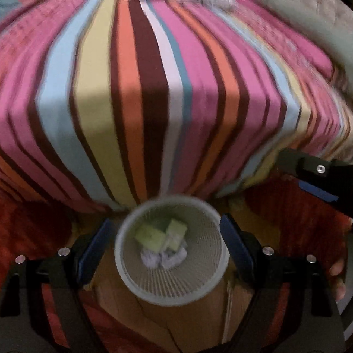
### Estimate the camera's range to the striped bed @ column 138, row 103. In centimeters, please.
Roughly 12.9 centimeters.

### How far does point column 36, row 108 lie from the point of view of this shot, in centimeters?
The depth is 9.9 centimeters.

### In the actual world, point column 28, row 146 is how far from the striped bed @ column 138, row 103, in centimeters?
Straight line: 12.4 centimeters.

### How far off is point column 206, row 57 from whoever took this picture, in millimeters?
The depth is 142 millimeters.

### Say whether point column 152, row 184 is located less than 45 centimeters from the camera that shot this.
Yes.

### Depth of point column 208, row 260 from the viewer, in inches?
Somewhere near 15.7 inches.

